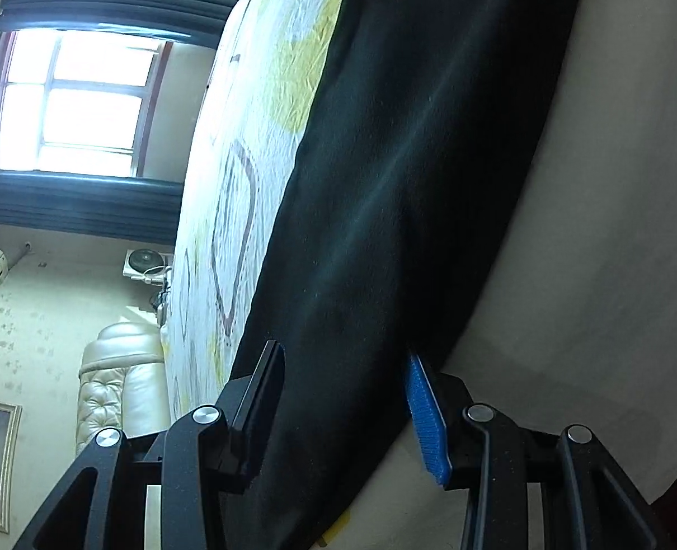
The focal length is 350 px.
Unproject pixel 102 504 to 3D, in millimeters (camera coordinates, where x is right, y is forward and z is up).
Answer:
(-44, 42, -44)

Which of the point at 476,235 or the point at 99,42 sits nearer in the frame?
the point at 476,235

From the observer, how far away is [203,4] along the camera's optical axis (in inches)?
80.21

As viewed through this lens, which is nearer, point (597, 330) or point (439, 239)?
point (597, 330)

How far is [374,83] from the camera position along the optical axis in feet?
0.470

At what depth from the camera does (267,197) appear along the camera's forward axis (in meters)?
0.305

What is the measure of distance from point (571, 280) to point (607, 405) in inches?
1.51

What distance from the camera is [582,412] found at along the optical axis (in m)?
0.075

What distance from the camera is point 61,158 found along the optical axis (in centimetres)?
231.2

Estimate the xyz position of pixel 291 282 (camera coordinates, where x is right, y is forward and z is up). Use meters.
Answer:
(-0.028, 0.204, -0.005)

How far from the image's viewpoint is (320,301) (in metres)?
0.164

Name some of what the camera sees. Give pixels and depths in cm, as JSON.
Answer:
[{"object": "sheet", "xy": [250, 140], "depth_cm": 39.5}, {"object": "cream padded headboard", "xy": [116, 381], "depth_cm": 152.8}]

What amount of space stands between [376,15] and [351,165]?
8.6 cm

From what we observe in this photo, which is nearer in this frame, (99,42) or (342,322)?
(342,322)

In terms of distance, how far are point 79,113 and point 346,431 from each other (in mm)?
3508

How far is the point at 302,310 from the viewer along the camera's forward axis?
18.5 cm

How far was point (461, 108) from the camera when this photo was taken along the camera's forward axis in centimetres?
9.8

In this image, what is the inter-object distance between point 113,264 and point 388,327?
11.008 feet
